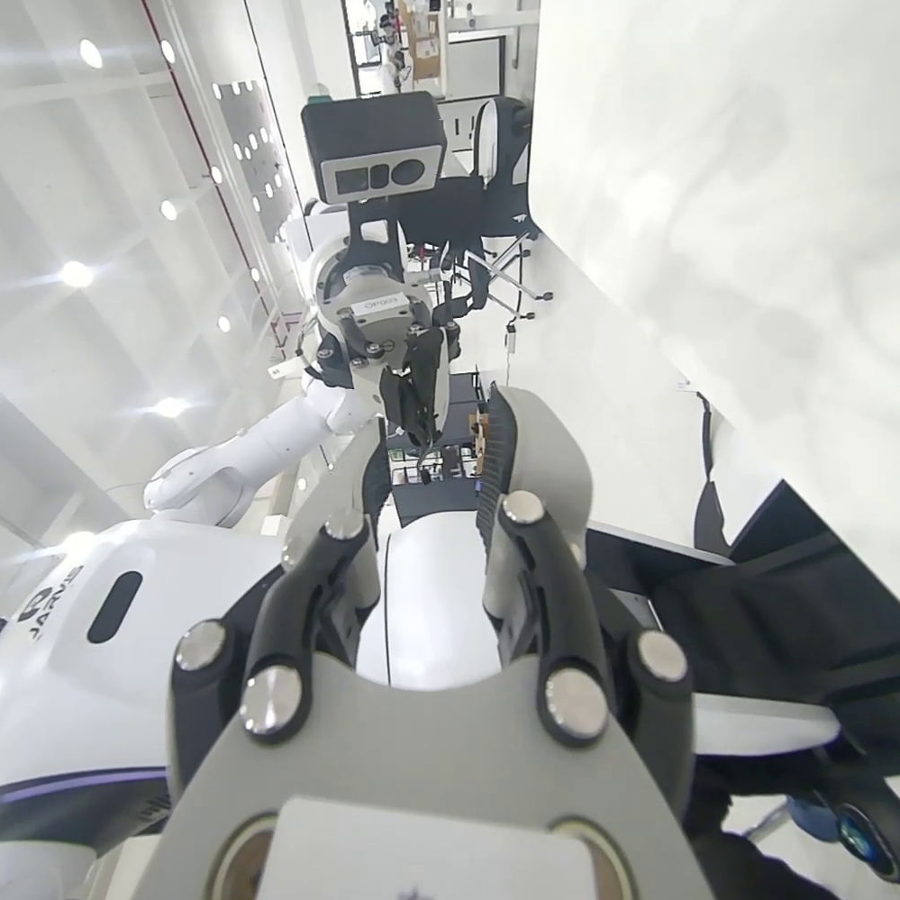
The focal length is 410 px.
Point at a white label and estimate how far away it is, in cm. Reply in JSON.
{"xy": [337, 861], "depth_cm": 4.6}
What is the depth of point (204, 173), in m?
6.070
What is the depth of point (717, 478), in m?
0.754
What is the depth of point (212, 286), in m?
5.945
